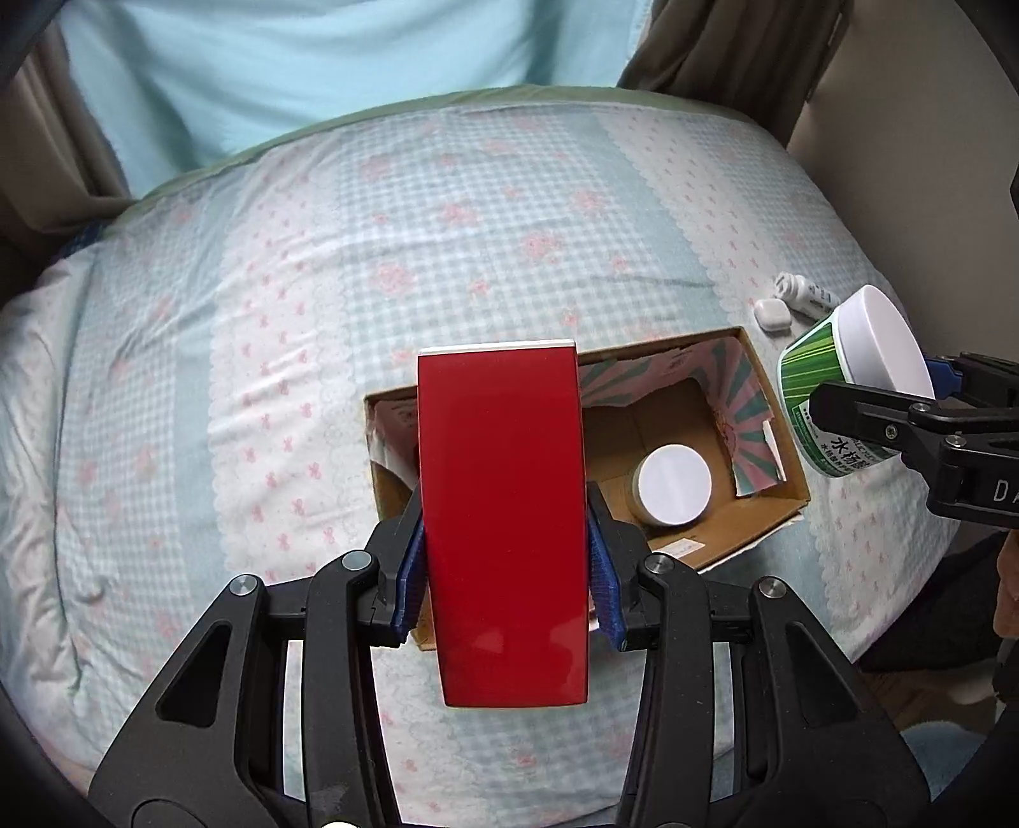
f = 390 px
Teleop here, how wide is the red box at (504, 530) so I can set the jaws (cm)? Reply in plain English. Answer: Around 4.1 cm across.
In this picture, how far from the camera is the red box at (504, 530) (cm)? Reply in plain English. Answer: About 9.5 cm.
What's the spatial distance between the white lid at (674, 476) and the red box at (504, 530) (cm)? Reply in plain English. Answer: Somewhere around 25.2 cm.
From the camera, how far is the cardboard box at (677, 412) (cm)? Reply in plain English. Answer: Maybe 36.5 cm.
